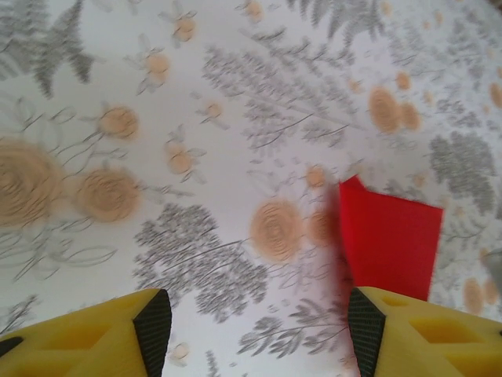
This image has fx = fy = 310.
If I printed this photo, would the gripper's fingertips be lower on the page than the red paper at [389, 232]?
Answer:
yes
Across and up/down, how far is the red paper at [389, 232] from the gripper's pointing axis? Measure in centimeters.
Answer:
right 9.6 cm and down 5.2 cm
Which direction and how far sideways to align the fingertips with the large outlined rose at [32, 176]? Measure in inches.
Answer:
left 4.1 in
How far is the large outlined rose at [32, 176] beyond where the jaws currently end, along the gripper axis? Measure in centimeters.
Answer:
5.9 cm
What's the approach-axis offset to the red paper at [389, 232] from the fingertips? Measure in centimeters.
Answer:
11.6 cm
